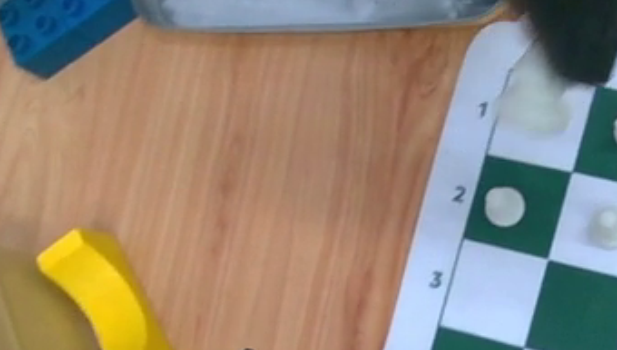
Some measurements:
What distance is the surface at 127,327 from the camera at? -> 37 cm
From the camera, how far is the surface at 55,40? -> 41 cm
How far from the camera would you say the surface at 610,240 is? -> 29 cm
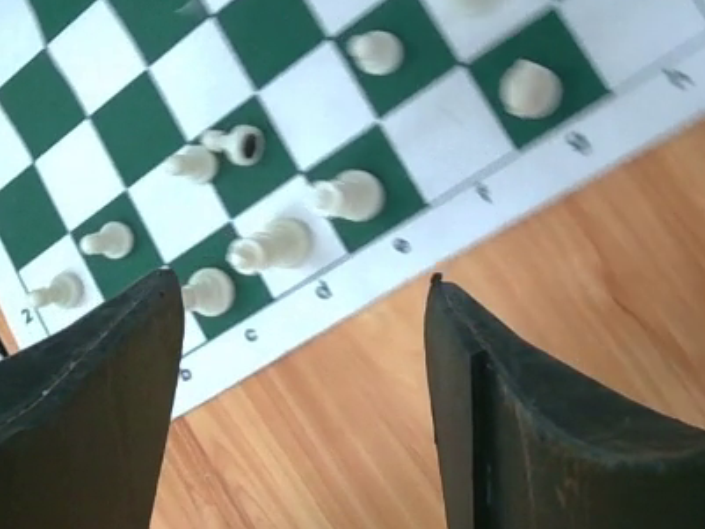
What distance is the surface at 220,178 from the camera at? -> 30 cm
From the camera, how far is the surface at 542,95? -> 25 cm
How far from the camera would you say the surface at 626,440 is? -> 7 cm
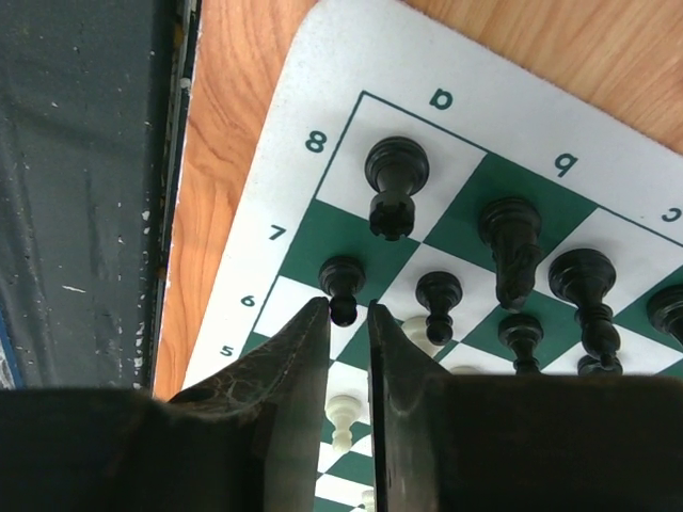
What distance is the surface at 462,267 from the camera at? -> 15 cm
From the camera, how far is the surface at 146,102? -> 13 cm
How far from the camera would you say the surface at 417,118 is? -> 12 cm
